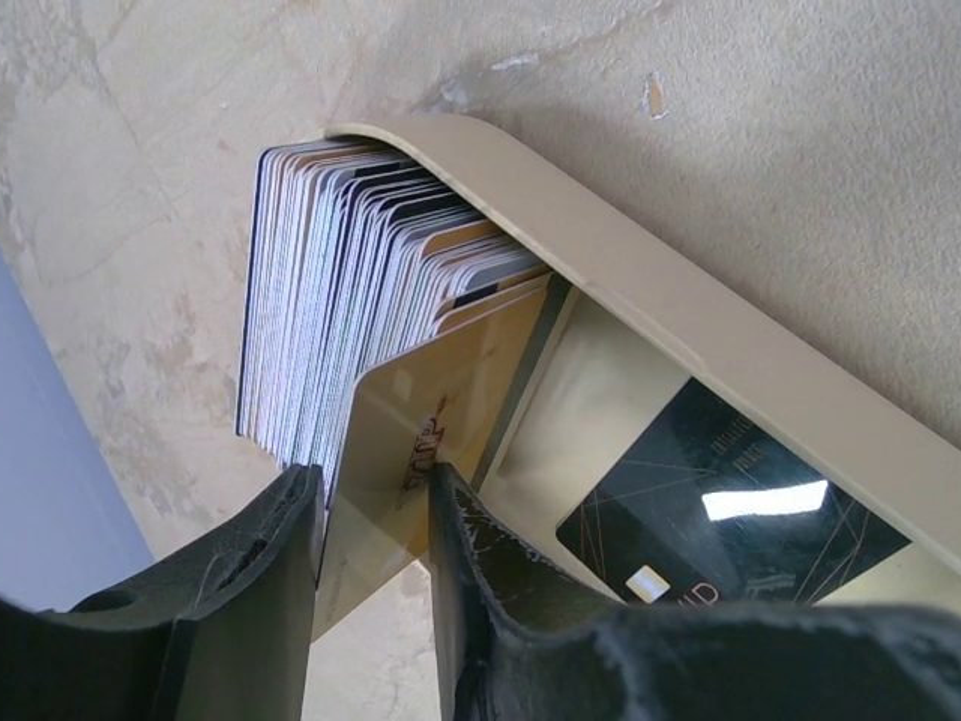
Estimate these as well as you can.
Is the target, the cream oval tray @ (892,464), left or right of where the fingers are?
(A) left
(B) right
(B)
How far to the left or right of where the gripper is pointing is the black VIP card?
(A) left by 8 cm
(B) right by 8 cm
(B)
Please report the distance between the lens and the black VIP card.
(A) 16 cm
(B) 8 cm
(A)
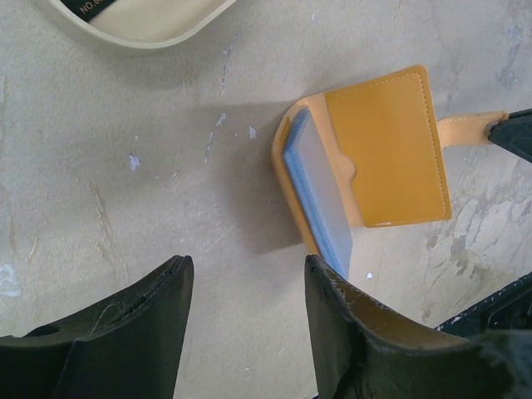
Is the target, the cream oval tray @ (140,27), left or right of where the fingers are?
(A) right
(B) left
(B)
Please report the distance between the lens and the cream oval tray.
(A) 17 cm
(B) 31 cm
(A)
